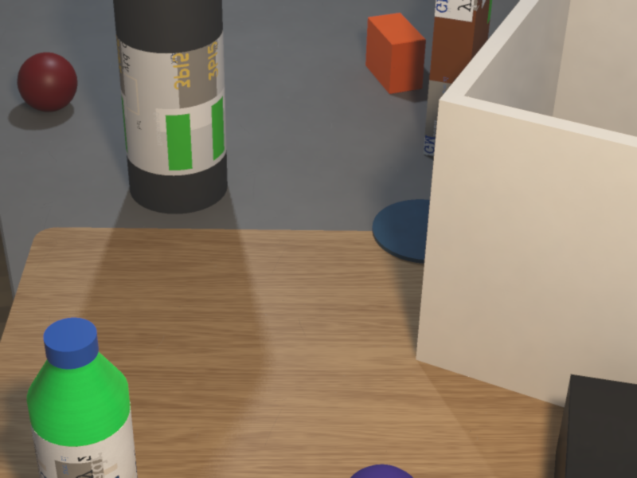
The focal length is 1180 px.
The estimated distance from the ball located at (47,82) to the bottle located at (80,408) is 536 millimeters.
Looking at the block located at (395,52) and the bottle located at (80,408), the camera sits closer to the bottle.
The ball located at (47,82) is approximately 57 millimeters in width.
